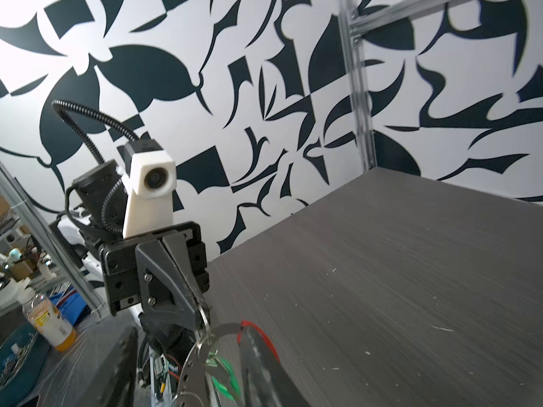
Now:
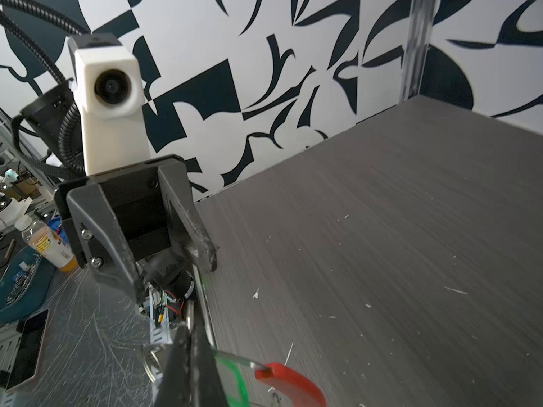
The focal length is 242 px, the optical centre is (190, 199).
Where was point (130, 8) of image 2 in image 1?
[138, 113]
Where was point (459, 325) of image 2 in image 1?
[454, 362]
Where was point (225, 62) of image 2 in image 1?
[213, 148]
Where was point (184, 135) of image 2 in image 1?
[182, 207]
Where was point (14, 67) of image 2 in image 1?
[42, 156]
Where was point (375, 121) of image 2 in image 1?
[346, 188]
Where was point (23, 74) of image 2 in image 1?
[48, 162]
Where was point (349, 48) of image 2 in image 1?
[311, 135]
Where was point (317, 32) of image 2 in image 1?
[284, 124]
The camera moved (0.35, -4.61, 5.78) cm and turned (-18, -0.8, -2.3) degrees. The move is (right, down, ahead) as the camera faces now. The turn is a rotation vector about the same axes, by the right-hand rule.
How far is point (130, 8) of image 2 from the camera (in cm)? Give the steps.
In image 1: (138, 113)
Lens distortion: small, but non-square pixels can throw off triangulation
Estimated depth ≈ 50.2 cm
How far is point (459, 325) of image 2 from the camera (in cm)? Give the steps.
In image 1: (454, 362)
Lens distortion: small, but non-square pixels can throw off triangulation
Estimated depth ≈ 33.3 cm
